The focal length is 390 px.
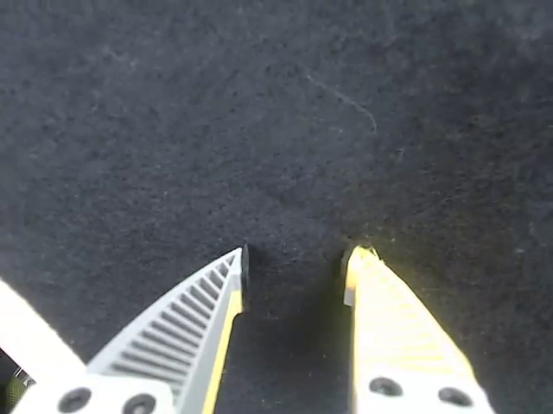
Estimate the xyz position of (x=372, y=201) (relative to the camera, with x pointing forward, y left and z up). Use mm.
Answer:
(144, -36, 3)

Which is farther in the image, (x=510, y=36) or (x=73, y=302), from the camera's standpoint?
(x=73, y=302)

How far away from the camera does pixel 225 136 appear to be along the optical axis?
141mm

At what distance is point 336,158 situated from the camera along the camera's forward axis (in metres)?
0.139

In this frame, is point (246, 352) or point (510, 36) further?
point (246, 352)

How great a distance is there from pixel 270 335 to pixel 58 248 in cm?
9.8

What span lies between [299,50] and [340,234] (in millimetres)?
68

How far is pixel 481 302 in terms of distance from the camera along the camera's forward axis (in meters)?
0.154

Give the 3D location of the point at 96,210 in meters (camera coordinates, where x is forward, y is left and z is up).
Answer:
(0.158, 0.073, -0.001)

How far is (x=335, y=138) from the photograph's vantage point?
137mm

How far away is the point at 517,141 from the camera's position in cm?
13.1

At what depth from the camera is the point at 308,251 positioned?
15.5 centimetres

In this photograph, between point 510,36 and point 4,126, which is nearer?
point 510,36

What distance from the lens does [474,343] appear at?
161 mm

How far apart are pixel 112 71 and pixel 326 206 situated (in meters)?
0.090

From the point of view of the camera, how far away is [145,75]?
0.137 m

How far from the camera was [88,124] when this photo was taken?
0.477ft

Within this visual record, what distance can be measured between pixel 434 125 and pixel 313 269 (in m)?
0.070

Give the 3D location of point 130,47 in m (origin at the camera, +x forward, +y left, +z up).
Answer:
(0.136, 0.050, 0.056)

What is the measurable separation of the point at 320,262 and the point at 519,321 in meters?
0.082
